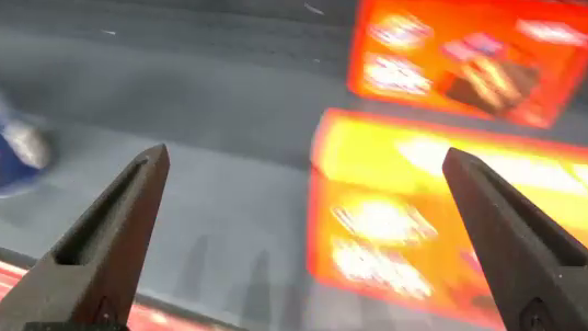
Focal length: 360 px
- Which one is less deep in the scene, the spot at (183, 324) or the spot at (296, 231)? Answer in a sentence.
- The nearer one is the spot at (183, 324).
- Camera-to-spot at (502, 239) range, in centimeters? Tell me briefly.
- Somewhere near 9.1cm.
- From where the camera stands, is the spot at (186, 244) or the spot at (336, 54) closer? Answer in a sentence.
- The spot at (186, 244) is nearer.
